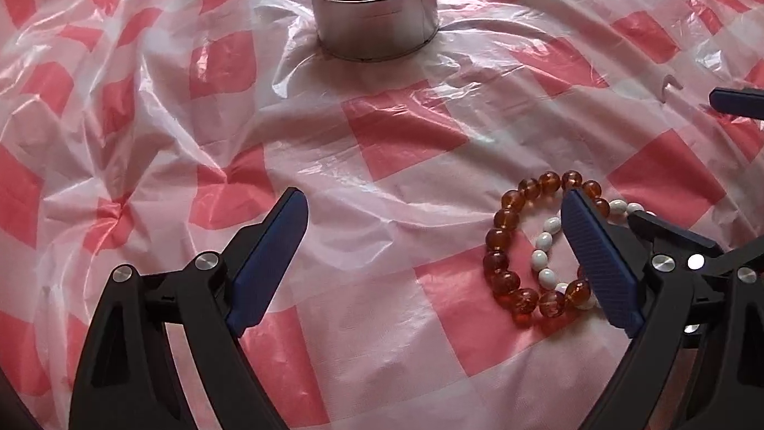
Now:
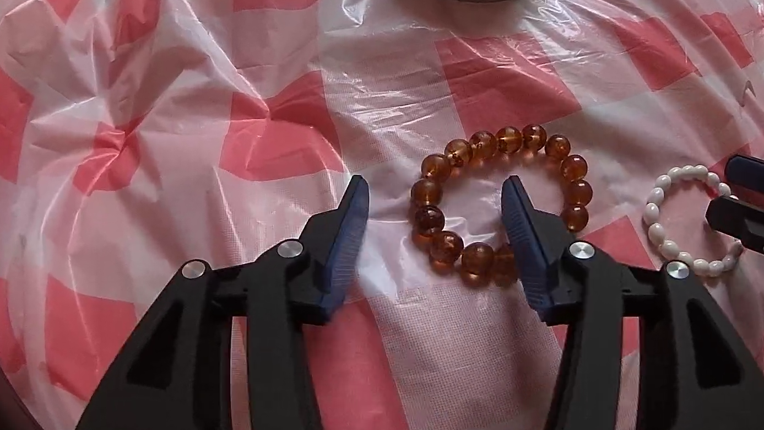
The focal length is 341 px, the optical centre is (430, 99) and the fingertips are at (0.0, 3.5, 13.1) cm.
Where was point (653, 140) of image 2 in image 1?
[539, 158]
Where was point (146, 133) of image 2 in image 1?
[135, 202]
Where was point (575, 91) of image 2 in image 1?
[464, 125]
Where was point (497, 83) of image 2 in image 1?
[395, 129]
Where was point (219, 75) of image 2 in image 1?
[185, 152]
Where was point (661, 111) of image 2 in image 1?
[555, 128]
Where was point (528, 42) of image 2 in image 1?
[423, 88]
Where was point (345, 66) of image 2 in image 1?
[276, 134]
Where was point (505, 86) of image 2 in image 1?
[402, 130]
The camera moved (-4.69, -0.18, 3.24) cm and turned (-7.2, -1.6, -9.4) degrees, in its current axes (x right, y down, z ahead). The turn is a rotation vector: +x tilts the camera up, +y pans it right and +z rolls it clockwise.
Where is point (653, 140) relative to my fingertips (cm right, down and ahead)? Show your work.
Match in image 1: (539, 158)
Lens distortion: too large to triangulate
Depth ≈ 14.3 cm
Right of the camera ≈ 11.2 cm
Down from the camera ≈ 2.0 cm
From the fingertips = (right, down, depth) − fingertips = (11.2, 2.0, 14.3) − (0.0, 3.5, 13.1) = (11.2, -1.5, 1.2) cm
Between the fingers? no
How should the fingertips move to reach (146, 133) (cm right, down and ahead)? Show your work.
Match in image 1: (135, 202)
Lens distortion: too large to triangulate
Depth ≈ 12.2 cm
Right of the camera ≈ -13.8 cm
Down from the camera ≈ 1.6 cm
From the fingertips = (right, down, depth) − fingertips = (-13.8, 1.6, 12.2) − (0.0, 3.5, 13.1) = (-13.8, -1.9, -0.9) cm
Between the fingers? no
